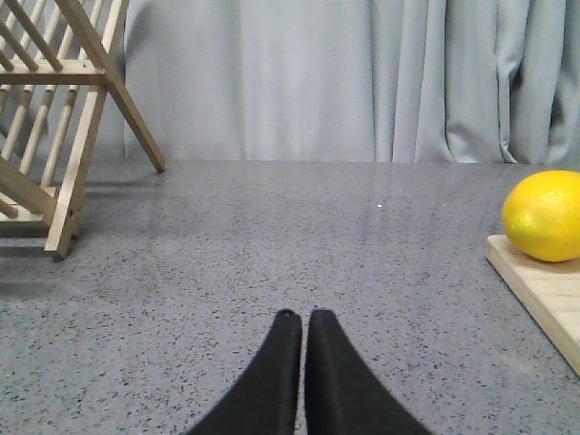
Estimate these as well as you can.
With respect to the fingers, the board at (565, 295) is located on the right.
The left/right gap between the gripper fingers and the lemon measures one hundred seventy-one millimetres right.
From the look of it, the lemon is three hundred seventeen millimetres from the camera.
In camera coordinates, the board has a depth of three hundred three millimetres.
